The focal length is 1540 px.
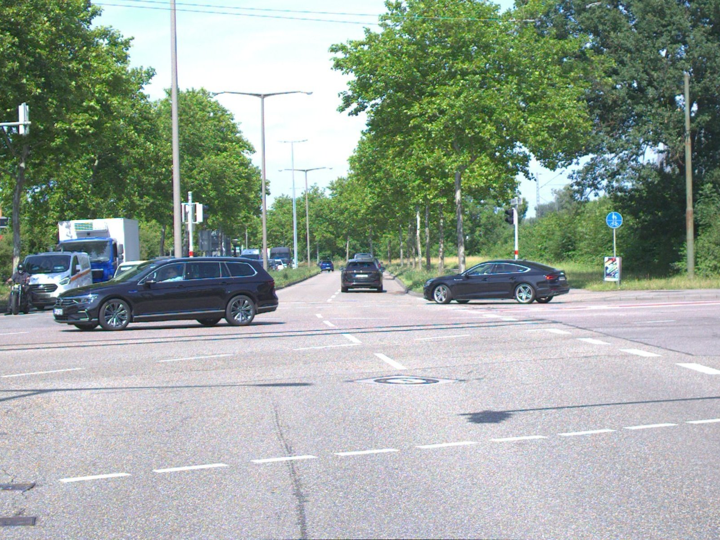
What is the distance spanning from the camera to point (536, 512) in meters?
8.65

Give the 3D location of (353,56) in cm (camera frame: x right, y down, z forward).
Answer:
(-26, -809, 5885)

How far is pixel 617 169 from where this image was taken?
65.6 m

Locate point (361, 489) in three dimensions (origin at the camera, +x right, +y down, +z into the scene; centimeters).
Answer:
(1, 137, 969)

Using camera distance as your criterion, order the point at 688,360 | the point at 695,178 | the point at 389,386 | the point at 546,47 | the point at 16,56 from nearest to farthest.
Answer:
the point at 389,386, the point at 688,360, the point at 16,56, the point at 546,47, the point at 695,178

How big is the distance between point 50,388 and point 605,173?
167ft

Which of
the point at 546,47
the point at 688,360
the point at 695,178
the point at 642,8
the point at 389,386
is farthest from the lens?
the point at 642,8

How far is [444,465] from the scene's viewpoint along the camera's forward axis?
10.5 m

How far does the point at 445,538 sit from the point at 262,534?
0.95 meters

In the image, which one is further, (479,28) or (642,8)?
(642,8)

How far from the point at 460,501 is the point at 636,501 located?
1.03m

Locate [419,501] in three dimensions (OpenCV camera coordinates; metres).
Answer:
(0.35, 1.37, 9.19)

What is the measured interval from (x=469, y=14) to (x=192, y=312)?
28.5 metres

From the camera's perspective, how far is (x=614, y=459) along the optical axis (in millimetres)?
10984

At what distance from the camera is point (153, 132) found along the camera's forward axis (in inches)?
3047

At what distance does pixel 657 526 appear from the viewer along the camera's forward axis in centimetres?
830

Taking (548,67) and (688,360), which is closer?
(688,360)

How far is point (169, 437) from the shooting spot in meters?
12.1

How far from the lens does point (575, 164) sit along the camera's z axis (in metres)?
58.0

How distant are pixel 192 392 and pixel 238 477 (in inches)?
227

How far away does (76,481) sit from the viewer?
9.89 meters

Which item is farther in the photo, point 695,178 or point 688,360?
point 695,178

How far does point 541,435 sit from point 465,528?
12.9ft
